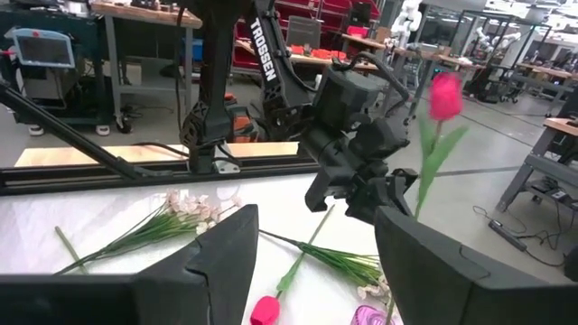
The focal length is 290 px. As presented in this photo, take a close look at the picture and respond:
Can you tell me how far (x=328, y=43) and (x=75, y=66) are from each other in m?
3.148

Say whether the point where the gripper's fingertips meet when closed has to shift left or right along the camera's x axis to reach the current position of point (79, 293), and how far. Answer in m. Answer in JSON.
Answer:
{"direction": "left", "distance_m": 0.036}

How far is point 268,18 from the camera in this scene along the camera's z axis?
0.432 metres

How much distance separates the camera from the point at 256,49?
43.4cm

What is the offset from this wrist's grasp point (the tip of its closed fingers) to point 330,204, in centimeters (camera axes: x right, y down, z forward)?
(8.0, 7.3, 54.6)

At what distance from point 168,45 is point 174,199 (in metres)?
2.401

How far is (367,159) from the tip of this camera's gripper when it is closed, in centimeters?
27.0

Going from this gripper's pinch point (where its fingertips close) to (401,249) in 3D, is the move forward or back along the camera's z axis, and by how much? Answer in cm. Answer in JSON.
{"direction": "back", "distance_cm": 2.6}

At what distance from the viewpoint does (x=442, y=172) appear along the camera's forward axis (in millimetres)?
2921

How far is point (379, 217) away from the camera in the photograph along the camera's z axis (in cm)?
9.9

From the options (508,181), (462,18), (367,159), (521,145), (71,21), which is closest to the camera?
(367,159)

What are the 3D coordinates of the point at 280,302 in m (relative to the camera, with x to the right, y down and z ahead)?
(-0.015, 0.202, 0.422)

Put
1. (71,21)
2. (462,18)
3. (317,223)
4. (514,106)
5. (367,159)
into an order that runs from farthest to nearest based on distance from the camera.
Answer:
1. (514,106)
2. (462,18)
3. (71,21)
4. (317,223)
5. (367,159)

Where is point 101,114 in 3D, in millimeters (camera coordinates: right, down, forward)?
(-1560, -410, 2387)

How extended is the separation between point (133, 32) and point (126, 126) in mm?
766

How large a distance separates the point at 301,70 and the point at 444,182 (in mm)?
1910

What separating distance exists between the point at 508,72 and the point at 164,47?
18.891 feet

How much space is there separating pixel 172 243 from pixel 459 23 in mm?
5817

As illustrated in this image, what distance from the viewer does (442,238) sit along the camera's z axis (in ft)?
0.254

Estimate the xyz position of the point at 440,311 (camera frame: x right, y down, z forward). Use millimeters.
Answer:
(35, 34, 67)

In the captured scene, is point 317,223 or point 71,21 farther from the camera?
point 71,21

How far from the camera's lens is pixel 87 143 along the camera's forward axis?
51.9cm

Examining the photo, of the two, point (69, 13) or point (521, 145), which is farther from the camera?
point (521, 145)

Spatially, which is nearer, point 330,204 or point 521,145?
point 330,204

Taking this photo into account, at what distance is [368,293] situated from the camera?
459 mm

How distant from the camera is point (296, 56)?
9.904 feet

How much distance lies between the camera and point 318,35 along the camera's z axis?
138.22 inches
